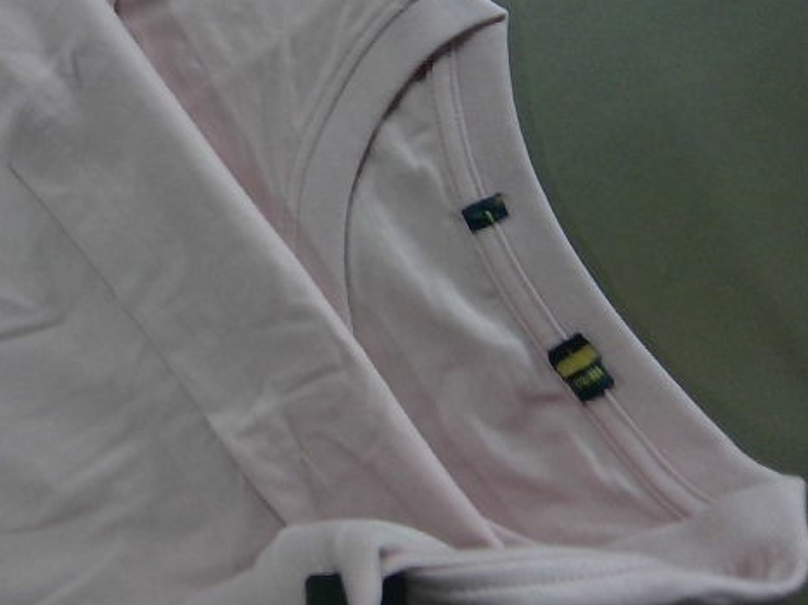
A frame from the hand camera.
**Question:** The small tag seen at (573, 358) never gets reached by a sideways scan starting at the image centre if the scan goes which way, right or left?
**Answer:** left

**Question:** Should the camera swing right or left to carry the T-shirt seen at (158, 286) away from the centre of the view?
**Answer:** right

